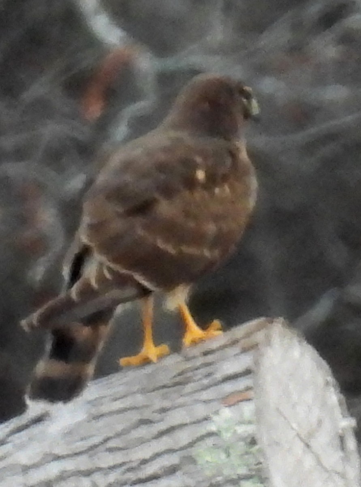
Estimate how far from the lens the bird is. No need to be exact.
The distance between the lens and the bird is 1.2m.
